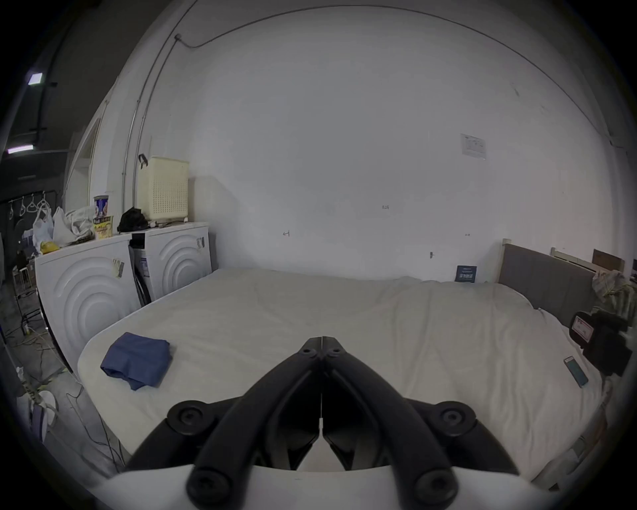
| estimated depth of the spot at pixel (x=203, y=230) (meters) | 1.21 |
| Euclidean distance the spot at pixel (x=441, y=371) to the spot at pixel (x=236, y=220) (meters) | 1.48 |
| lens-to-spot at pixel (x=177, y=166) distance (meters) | 1.07 |
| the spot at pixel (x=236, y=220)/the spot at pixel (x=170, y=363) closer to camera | spot at pixel (x=170, y=363) |
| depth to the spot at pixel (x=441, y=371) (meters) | 0.39 |
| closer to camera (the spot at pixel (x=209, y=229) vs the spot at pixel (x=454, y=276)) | spot at pixel (x=454, y=276) |
